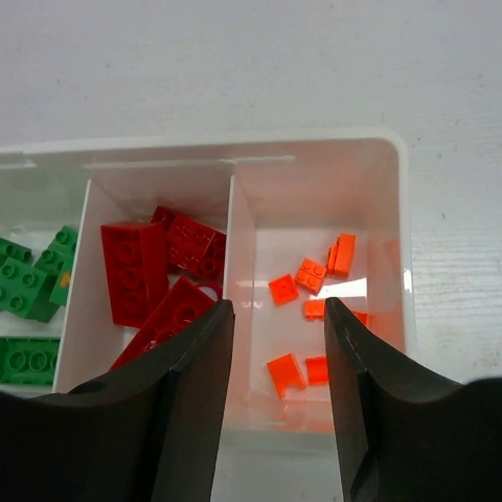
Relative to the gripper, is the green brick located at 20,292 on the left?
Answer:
yes
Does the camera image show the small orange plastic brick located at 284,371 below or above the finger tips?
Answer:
The small orange plastic brick located at 284,371 appears below the finger tips in the camera image.
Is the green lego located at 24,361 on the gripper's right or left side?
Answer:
Left, I think.
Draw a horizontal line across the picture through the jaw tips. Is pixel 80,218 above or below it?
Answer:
In the picture, pixel 80,218 is above the jaw tips.
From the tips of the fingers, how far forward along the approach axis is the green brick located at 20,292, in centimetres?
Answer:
Still 6.9 cm.
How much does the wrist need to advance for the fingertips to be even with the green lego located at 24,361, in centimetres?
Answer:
Roughly 3.9 cm ahead of the tips.
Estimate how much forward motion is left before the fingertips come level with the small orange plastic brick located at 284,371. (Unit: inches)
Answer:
Roughly 0.9 in.
